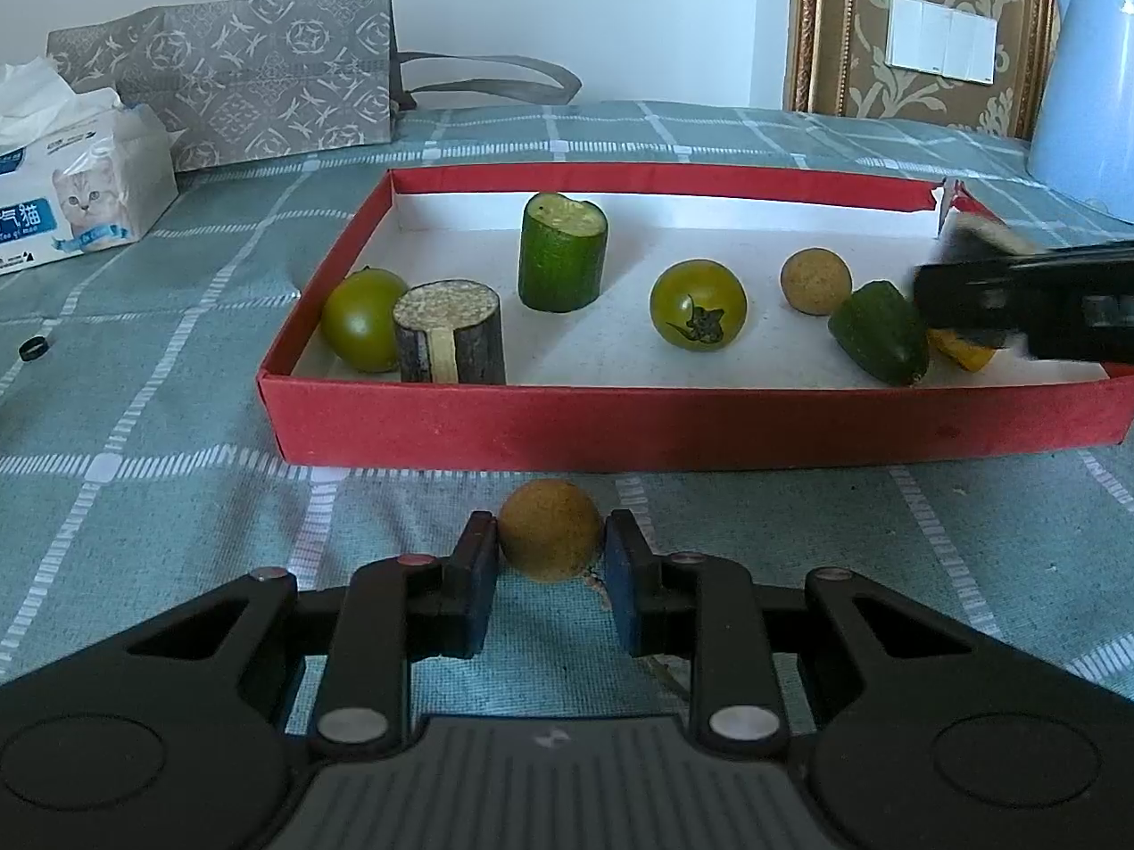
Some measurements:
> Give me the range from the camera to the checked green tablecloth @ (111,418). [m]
0.21
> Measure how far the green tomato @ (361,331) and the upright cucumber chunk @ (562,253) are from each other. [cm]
8
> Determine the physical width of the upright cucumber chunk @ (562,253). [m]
0.03
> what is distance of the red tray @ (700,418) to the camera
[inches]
7
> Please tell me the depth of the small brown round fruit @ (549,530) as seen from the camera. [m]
0.14
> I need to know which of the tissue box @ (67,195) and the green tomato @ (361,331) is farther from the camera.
tissue box
